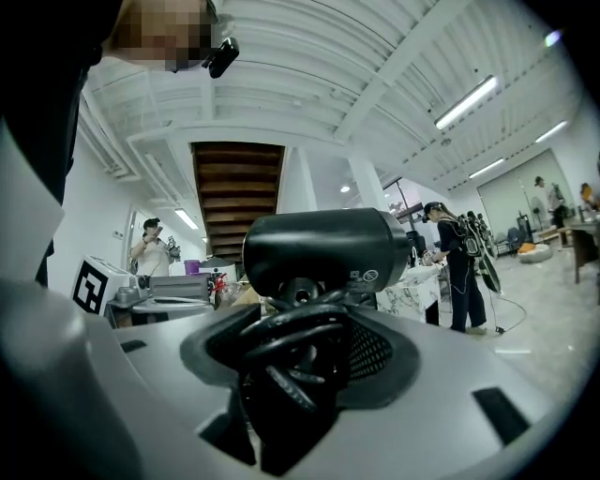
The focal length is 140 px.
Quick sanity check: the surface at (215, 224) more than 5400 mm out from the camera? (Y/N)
N

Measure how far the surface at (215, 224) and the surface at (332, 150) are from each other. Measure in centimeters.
~233.6 cm

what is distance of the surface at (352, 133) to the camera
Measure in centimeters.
178.4 cm from the camera.

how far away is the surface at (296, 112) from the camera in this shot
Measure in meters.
That's 1.409 m.

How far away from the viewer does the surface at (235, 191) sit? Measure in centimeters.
Depth: 200.4 cm.

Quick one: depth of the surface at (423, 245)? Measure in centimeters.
The camera is 212.5 cm from the surface at (423, 245).

